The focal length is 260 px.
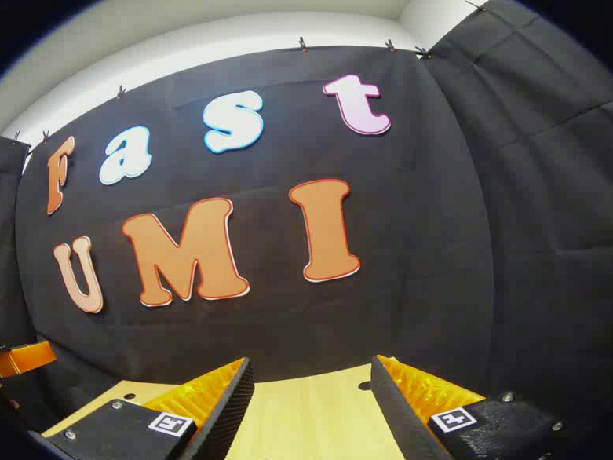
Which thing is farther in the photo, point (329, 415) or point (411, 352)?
point (411, 352)

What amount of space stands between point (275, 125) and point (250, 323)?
66.4 cm

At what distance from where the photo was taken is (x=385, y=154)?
0.719 m

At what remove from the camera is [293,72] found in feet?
2.282

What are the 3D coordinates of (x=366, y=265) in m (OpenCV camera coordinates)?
(0.174, 0.116, 0.719)

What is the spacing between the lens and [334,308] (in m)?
0.715

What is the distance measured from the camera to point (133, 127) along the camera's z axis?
63.9 centimetres

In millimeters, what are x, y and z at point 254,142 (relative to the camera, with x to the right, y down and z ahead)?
(-146, -286, 681)

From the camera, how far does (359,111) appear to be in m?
0.716

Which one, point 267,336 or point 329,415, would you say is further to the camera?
point 267,336

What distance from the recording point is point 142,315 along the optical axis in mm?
650

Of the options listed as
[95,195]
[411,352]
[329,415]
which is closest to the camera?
[329,415]

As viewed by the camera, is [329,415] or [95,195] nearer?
[329,415]

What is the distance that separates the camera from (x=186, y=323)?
0.668 meters

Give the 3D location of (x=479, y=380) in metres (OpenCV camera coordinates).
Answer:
(0.605, 0.565, 0.566)

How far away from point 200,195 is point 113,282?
1.452 feet

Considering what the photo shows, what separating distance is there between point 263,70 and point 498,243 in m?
0.960

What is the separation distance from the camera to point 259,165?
680mm

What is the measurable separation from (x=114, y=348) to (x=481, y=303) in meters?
1.277

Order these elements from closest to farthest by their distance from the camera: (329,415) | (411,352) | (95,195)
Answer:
(329,415) < (95,195) < (411,352)

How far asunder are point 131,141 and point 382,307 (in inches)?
39.92

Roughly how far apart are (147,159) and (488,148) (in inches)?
41.90

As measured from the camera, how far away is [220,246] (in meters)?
0.668
